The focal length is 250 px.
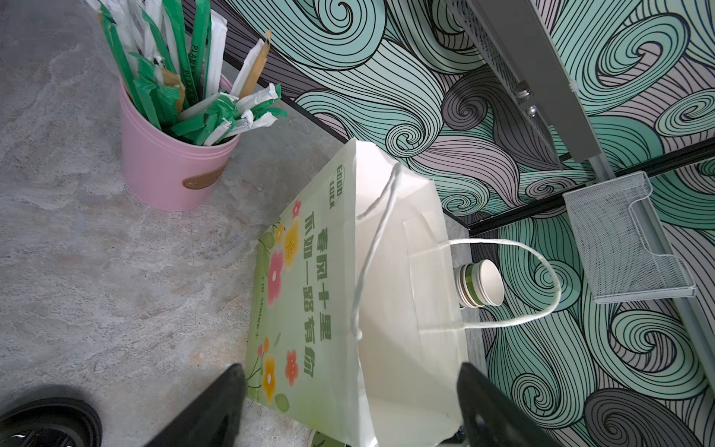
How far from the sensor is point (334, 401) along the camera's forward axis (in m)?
0.16

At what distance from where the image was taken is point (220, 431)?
0.251 feet

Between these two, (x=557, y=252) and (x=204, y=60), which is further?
(x=557, y=252)

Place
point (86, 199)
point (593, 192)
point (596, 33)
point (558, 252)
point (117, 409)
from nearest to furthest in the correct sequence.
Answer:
point (117, 409)
point (86, 199)
point (596, 33)
point (593, 192)
point (558, 252)

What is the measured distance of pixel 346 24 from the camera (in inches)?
17.64

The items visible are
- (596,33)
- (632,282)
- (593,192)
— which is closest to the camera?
(596,33)

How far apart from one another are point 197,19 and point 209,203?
0.717 feet

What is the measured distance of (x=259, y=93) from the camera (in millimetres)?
245

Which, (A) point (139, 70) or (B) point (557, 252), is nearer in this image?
(A) point (139, 70)

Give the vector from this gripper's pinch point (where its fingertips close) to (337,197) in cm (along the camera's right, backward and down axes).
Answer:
(-1.1, -11.4, -7.6)

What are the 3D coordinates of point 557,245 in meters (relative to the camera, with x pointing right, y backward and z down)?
(0.609, -0.742, 0.043)

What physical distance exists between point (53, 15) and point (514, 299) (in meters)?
1.11

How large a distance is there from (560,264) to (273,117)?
0.85 m

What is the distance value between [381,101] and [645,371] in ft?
2.63

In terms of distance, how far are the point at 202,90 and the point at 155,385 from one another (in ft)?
1.03

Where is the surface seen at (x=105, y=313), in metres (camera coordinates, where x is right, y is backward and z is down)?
(-0.271, -0.274, 0.085)

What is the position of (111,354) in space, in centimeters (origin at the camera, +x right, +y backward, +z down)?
(-25.8, -26.8, 12.4)

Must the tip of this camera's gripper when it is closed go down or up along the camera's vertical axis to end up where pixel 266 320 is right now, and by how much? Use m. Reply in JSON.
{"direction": "down", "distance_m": 0.050}

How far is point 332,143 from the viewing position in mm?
587

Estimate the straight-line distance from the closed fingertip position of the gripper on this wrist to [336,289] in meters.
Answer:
0.09

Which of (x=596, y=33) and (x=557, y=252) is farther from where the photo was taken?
(x=557, y=252)

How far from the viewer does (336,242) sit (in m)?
0.20

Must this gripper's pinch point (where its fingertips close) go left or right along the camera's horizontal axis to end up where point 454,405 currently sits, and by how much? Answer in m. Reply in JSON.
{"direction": "right", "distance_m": 0.088}

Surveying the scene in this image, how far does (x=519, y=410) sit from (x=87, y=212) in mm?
421

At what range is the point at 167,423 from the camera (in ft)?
0.91

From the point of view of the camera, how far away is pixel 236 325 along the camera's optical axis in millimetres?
351

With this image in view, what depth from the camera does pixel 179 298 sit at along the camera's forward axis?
32.0cm
